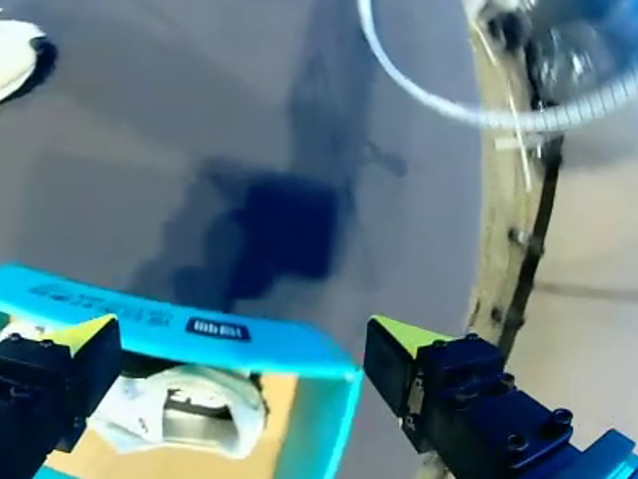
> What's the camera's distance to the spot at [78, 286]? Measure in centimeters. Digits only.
29.5
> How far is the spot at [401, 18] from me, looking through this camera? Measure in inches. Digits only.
16.8
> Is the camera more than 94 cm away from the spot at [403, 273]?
no
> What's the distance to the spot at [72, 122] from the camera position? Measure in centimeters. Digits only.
30.3
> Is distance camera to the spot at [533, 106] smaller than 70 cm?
no
